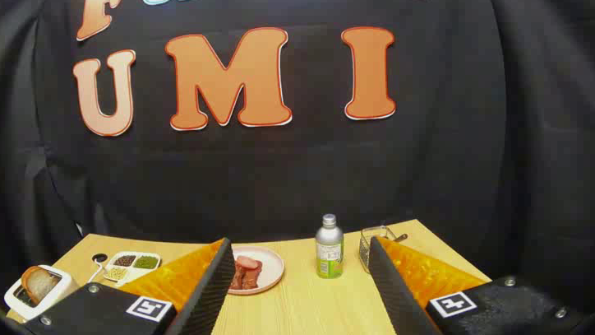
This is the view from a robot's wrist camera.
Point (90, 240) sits 724 millimeters from the camera.
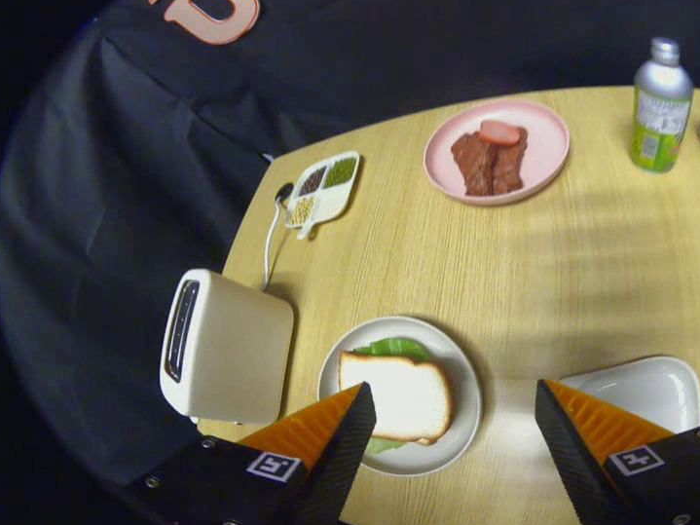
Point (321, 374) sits 371 millimeters from the camera.
